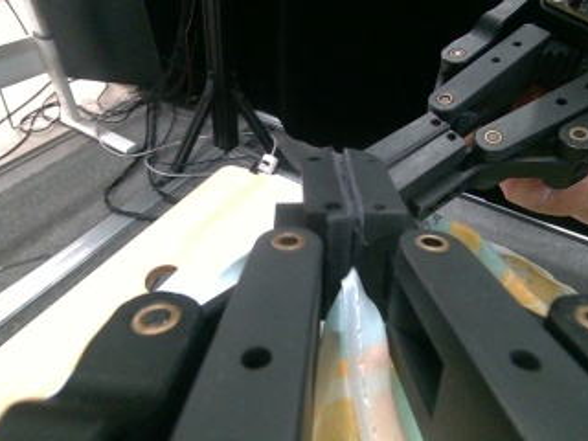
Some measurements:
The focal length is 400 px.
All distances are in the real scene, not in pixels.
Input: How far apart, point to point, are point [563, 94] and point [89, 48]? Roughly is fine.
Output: 2009 millimeters
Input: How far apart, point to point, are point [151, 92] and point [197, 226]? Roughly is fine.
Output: 1632 millimeters
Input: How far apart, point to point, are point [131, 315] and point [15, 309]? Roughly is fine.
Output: 1353 millimeters
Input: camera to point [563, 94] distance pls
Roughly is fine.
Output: 127 millimeters
